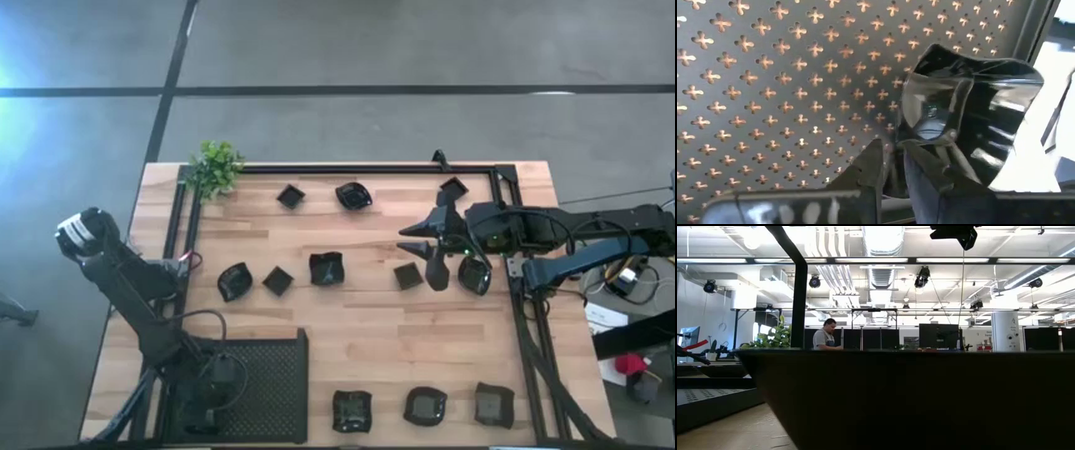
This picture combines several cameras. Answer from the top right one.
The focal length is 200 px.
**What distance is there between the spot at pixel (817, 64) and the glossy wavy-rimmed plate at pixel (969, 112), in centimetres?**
10.0 cm

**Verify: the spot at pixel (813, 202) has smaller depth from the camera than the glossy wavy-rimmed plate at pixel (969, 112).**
yep

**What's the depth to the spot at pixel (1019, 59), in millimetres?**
152 mm

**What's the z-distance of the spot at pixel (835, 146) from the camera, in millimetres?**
132 mm

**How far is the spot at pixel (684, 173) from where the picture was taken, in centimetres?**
10.7 cm

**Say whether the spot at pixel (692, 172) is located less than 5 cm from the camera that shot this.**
nope

